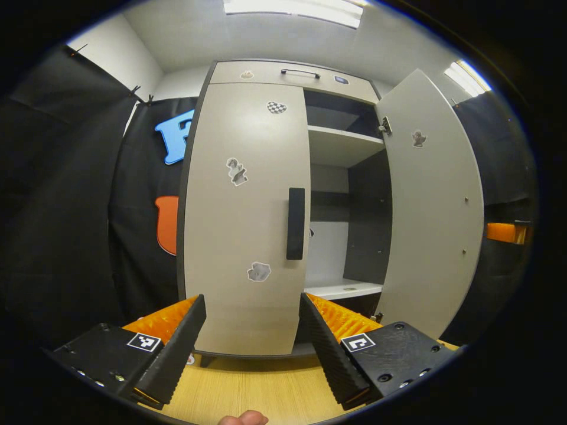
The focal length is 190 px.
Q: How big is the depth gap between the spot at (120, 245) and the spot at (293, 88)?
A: 23.7 centimetres
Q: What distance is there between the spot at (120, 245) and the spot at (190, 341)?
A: 90.3 centimetres
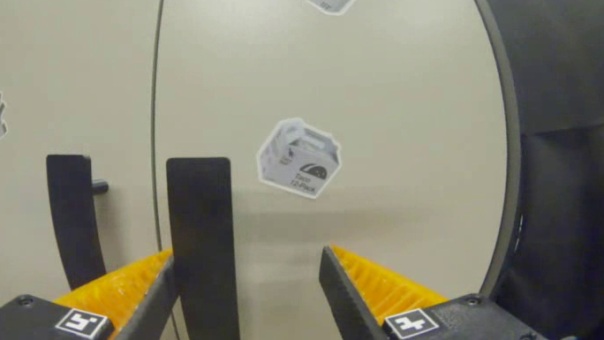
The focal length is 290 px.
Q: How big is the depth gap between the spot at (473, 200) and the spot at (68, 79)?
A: 5.3 centimetres
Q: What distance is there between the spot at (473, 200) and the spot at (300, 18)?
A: 18.0 centimetres
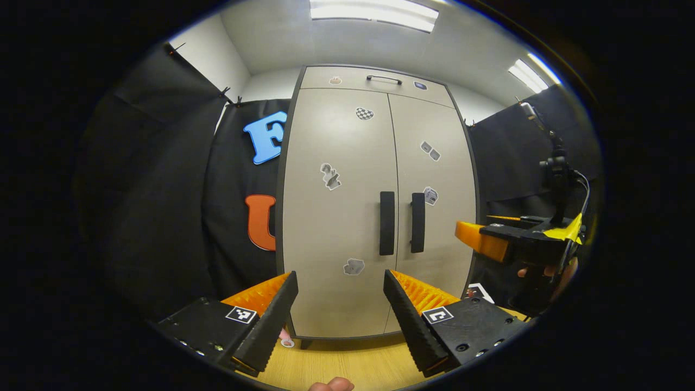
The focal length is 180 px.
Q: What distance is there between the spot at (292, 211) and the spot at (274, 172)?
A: 58.8 centimetres
